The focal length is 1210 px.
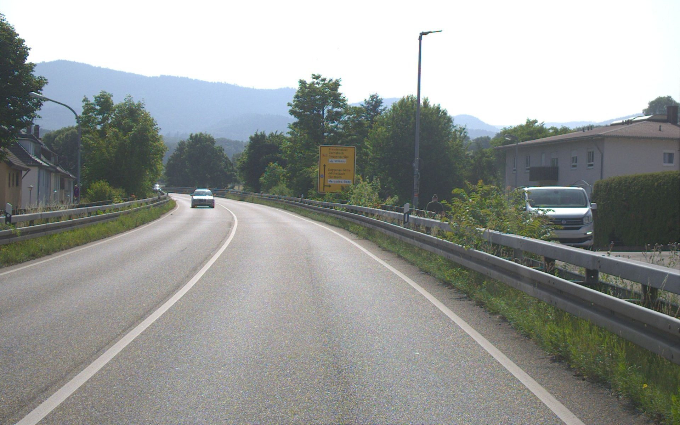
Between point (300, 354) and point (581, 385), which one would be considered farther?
point (300, 354)

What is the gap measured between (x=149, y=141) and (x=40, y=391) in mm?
65491

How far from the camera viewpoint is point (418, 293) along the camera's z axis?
17.4m

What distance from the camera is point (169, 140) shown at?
244ft

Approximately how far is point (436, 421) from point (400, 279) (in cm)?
1180

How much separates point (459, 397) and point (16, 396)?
3215 millimetres

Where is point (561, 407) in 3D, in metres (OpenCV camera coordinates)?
(1.57, 1.39, 8.52)

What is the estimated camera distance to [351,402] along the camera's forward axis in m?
8.67

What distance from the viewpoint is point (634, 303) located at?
32.6 ft

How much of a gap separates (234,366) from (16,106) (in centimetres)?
4909

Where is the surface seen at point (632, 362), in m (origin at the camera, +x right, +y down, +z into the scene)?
(2.20, 1.14, 9.06)

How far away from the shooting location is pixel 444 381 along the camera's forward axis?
31.5ft

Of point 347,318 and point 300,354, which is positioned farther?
point 347,318

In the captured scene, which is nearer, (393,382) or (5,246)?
(393,382)

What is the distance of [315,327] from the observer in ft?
43.3

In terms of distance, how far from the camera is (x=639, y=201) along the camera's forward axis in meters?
51.9

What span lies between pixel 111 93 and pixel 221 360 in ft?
226

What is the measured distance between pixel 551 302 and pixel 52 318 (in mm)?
5724

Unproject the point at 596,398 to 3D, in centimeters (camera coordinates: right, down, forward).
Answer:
(189, 138, 885)

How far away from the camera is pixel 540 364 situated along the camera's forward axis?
10505 mm

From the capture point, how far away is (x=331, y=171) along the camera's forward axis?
7656cm

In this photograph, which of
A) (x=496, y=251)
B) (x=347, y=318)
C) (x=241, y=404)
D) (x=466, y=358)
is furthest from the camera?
(x=496, y=251)

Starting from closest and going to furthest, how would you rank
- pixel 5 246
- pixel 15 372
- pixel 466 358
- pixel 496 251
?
pixel 15 372 → pixel 466 358 → pixel 496 251 → pixel 5 246
